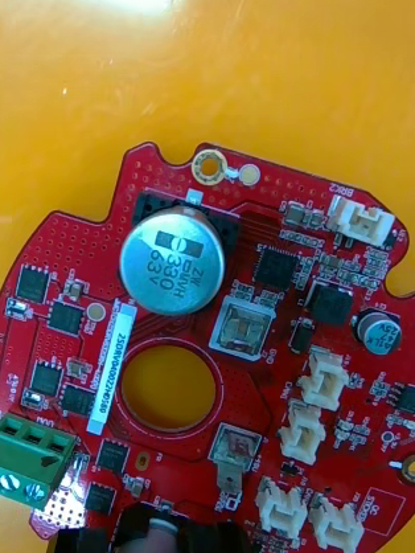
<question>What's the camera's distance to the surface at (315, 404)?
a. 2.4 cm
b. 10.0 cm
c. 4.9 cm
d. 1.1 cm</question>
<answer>b</answer>
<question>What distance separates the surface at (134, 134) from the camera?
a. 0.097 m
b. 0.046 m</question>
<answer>a</answer>
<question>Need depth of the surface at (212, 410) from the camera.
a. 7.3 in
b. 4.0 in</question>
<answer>b</answer>
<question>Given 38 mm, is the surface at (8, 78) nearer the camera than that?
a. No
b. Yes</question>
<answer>a</answer>
